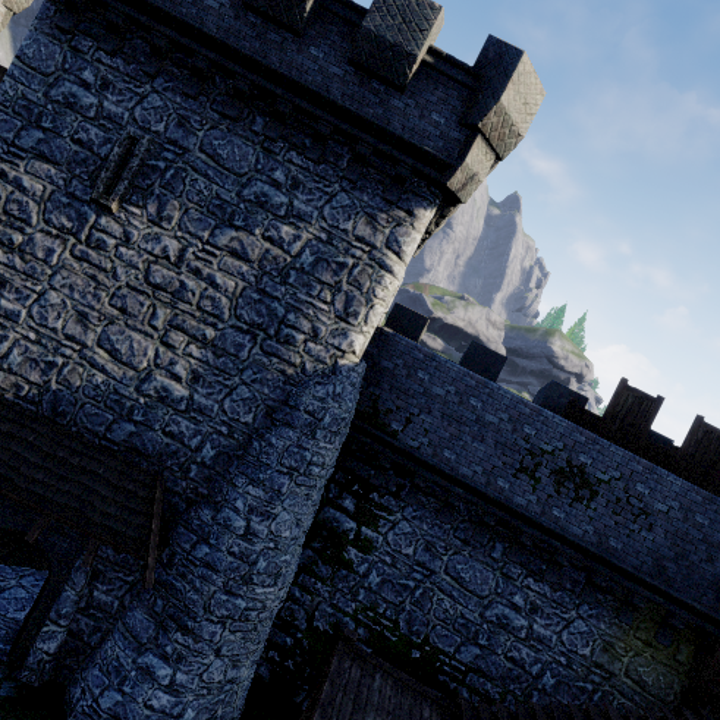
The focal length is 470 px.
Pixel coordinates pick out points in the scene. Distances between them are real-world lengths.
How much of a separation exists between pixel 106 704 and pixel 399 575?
6.79 meters

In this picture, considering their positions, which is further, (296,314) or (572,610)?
(572,610)

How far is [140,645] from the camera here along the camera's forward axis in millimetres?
10965

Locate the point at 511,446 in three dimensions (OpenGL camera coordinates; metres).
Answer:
(3.84, -2.14, -11.86)

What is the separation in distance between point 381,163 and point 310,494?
25.4 feet

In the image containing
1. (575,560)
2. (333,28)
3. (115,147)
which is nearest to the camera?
(333,28)

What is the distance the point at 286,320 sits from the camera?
10795mm

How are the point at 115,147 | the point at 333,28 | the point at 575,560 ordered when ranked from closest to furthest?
1. the point at 333,28
2. the point at 115,147
3. the point at 575,560

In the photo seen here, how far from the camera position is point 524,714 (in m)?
10.6

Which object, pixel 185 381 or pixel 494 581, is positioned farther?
pixel 494 581

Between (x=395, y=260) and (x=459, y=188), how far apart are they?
2168 millimetres

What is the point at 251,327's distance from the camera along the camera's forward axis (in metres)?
10.8

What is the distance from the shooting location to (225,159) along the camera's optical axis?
1045 cm

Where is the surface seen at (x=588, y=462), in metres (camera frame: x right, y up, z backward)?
(5.70, -2.51, -11.57)

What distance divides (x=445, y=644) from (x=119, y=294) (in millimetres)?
11830

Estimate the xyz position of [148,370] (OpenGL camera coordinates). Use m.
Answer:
(-4.72, -0.18, -10.91)

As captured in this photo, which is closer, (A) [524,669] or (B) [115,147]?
(B) [115,147]

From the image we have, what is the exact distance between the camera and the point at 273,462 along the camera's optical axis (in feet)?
35.3

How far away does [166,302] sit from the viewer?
10.8 m

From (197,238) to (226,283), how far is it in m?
1.21

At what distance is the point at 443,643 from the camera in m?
12.7

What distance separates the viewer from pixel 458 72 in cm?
978

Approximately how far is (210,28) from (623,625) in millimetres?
17061
